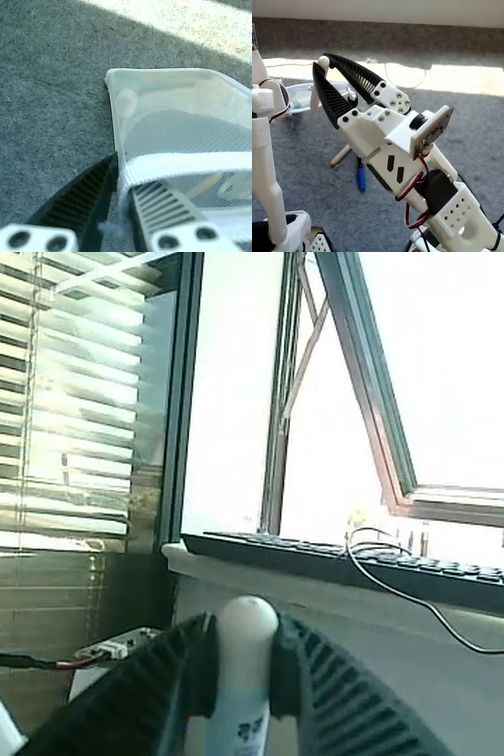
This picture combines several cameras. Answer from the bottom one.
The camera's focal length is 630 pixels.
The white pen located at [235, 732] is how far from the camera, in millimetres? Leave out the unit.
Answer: 127
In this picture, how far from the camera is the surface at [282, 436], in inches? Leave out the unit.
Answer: 37.1
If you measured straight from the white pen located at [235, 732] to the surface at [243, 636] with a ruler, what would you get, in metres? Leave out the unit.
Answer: 0.020
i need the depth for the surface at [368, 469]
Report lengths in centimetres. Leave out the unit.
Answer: 109.3
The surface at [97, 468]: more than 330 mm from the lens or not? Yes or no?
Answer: yes
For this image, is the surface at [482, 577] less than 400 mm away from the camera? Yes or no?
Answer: no
